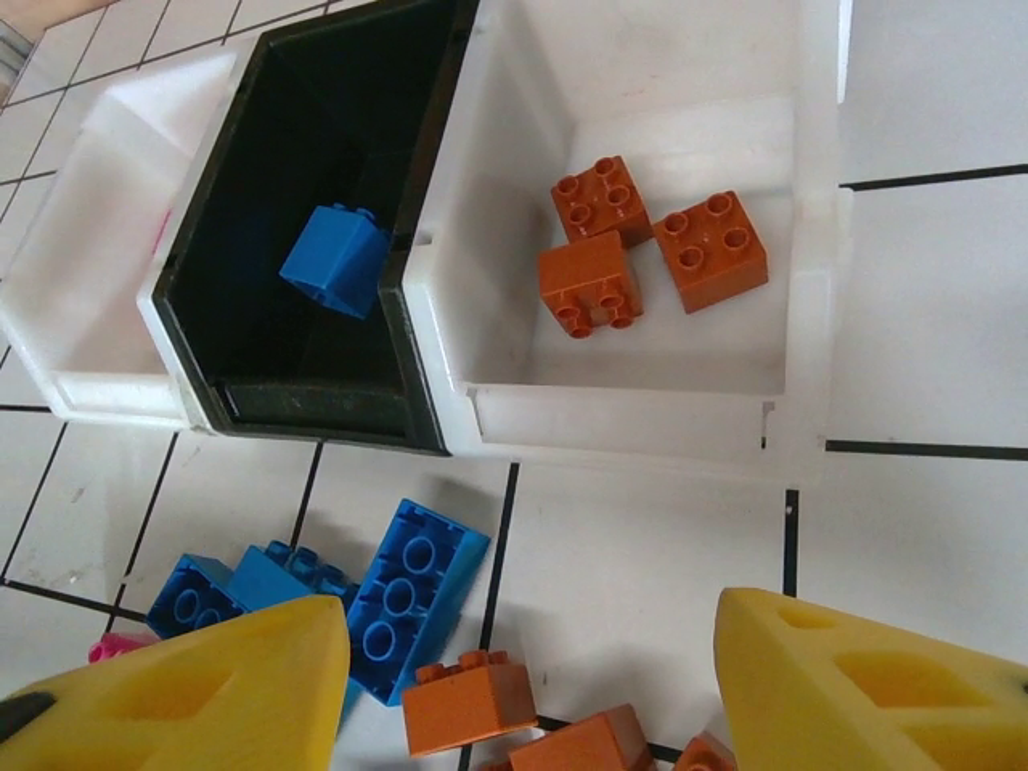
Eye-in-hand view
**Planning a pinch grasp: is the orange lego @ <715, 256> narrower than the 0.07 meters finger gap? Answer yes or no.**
Yes

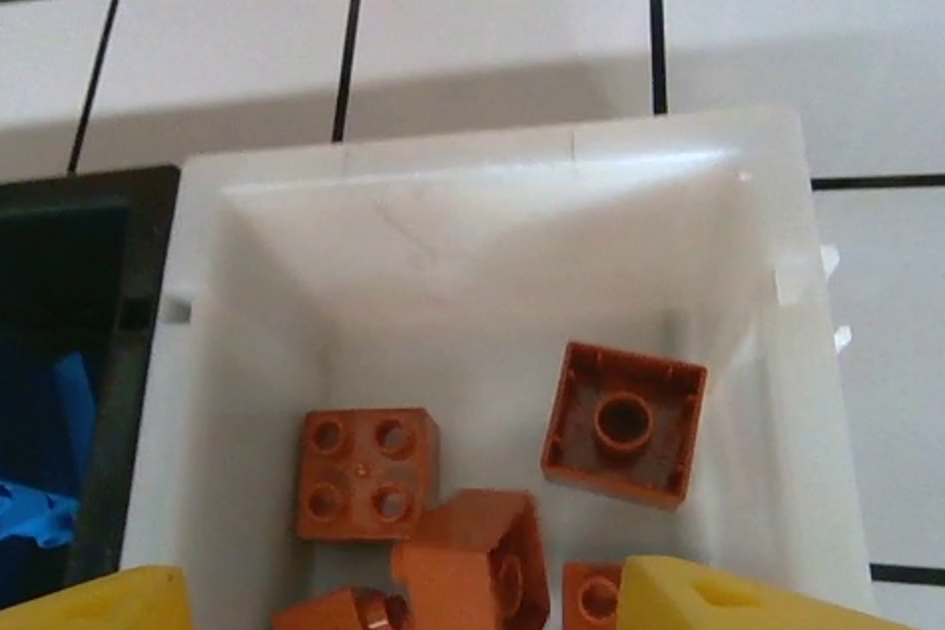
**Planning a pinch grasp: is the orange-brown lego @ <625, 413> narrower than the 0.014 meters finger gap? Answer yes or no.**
No

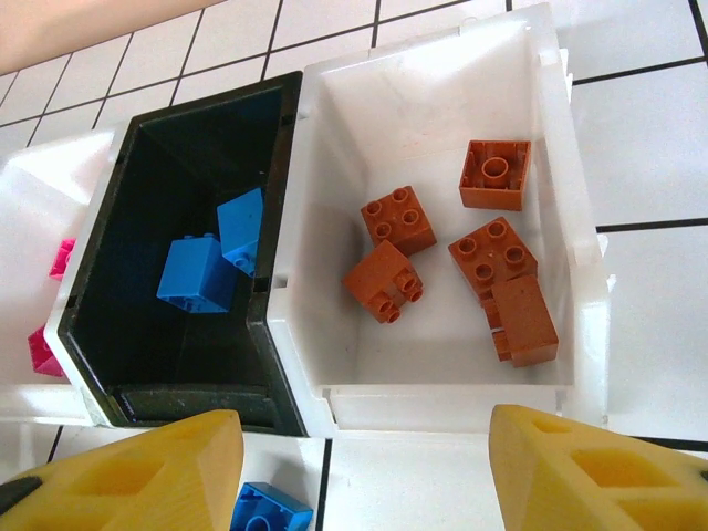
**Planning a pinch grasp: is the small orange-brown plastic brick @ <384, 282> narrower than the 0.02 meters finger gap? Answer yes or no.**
No

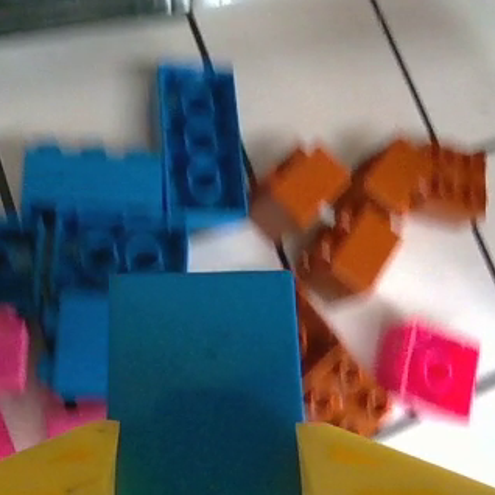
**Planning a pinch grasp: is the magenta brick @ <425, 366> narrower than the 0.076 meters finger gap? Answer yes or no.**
Yes

